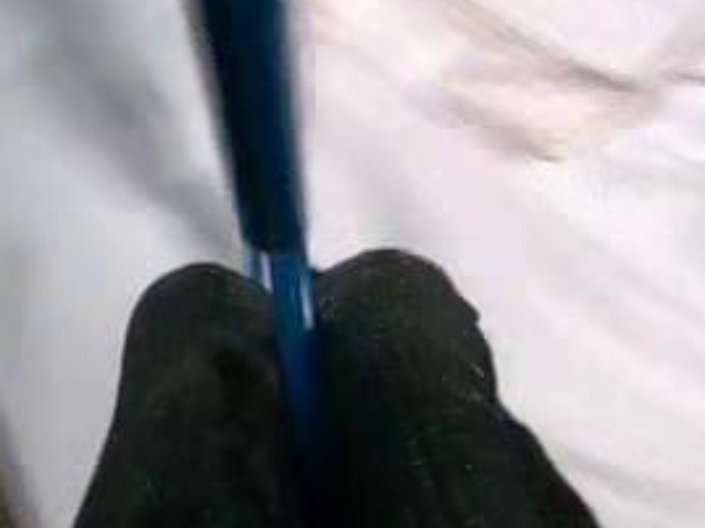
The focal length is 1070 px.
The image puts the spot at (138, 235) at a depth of 28.0 centimetres.
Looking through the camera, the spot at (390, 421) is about 7.0 centimetres away.
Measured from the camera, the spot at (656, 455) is 28.4 centimetres away.
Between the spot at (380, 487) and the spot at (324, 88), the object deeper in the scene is the spot at (324, 88).
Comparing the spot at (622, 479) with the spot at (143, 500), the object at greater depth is the spot at (622, 479).
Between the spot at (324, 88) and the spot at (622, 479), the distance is 13.4 centimetres.
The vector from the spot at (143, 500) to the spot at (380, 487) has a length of 1.5 centimetres.
